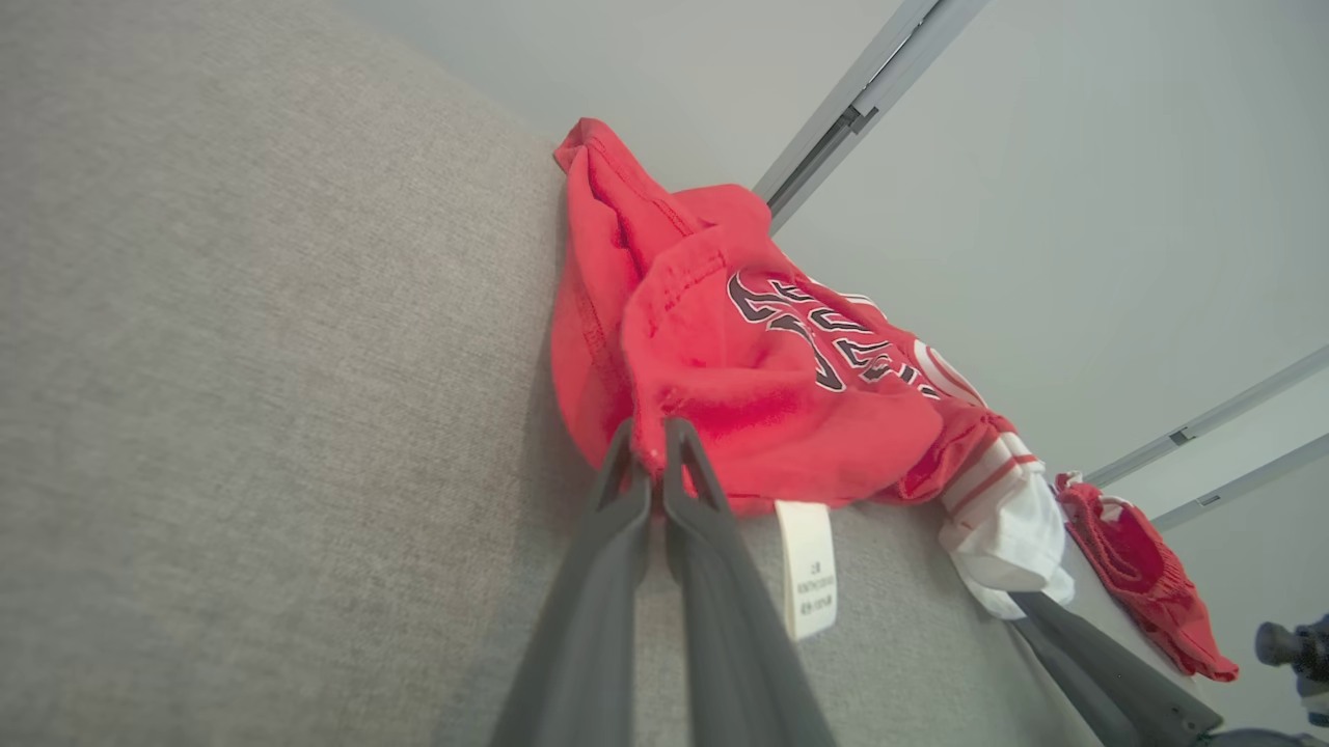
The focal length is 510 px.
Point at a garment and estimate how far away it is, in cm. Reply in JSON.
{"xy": [1137, 566], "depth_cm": 38.6}
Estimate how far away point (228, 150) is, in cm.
15.3
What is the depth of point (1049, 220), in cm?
68.3
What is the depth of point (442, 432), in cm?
13.5
